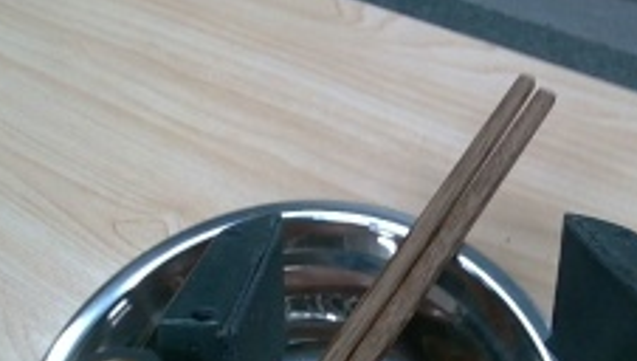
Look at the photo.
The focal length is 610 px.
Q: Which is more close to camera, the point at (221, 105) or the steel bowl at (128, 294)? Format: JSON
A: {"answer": "steel bowl at (128, 294)"}
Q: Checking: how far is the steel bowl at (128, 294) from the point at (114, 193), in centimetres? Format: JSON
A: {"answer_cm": 10.2}
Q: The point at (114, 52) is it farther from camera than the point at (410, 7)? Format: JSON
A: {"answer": false}
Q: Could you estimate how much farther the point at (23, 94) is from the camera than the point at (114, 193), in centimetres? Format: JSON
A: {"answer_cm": 4.8}
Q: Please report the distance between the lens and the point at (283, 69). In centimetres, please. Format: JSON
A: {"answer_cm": 31.2}
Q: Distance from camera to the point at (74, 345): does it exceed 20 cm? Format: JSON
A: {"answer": false}
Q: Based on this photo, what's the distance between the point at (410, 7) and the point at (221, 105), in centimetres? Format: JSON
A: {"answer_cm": 119.7}
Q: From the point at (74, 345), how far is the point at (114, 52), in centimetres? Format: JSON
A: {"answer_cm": 20.5}
